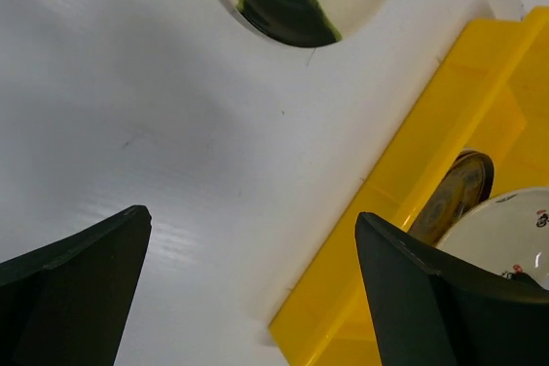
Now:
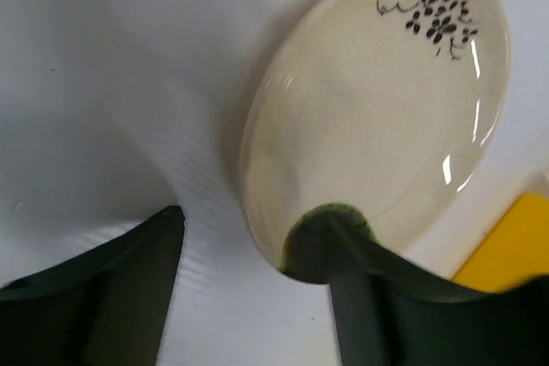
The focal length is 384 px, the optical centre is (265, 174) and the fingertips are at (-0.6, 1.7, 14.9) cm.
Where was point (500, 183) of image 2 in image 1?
[445, 0]
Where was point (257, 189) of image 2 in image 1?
out of view
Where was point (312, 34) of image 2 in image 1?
out of view
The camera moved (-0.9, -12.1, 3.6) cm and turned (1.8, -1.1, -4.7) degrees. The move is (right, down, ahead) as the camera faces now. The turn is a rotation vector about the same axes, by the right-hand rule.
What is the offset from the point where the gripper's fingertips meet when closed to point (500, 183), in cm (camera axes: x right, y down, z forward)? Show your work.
Same point in image 1: (445, 0)
Lens distortion: small
With the camera's turn undone = (445, 0) rotated by (-1.8, 1.1, 4.7) degrees = (465, 28)
Disparity in y = 28 - 183 = -155 px
Pixels from centre = 28 - 174 = -146 px
Depth = (focal length * move down - pixels from centre * move ahead) / disparity = (384 * (-12.1) - (-146) * 3.6) / (-155) = (-4646.4 - (-525.6)) / (-155) = -4120.8 / (-155) = 26.6 cm
Right of the camera ~ 16.5 cm
Down from the camera ~ 0.7 cm
From the fingertips = (right, down, depth) - fingertips = (16.5, 0.7, 26.6) - (-0.6, 1.7, 14.9) = (17.1, -1.0, 11.7) cm
Between the fingers? no
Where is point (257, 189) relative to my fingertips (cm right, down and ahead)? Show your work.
Same point in image 1: out of view, so can't triangulate
Depth ~ 15.0 cm
Right of the camera = (x - centre x) * depth / focal length = (257 - 265) * 15.0 / 384 = -0.3 cm
Down from the camera = (y - centre y) * depth / focal length = (189 - 174) * 15.0 / 384 = 0.6 cm
From the fingertips = (right, down, depth) - fingertips = (-0.3, 0.6, 15.0) - (-0.6, 1.7, 14.9) = (0.3, -1.1, 0.1) cm
Between the fingers? maybe
